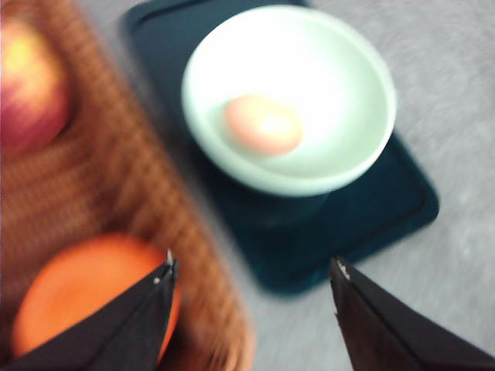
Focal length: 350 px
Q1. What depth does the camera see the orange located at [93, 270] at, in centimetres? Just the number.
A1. 17.3

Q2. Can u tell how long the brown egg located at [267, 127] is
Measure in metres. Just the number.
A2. 0.062

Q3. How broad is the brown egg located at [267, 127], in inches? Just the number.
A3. 1.6

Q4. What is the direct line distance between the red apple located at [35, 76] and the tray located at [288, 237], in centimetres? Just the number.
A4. 19.0

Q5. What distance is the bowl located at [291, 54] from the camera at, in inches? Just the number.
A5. 11.2

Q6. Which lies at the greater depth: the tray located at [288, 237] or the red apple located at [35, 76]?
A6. tray

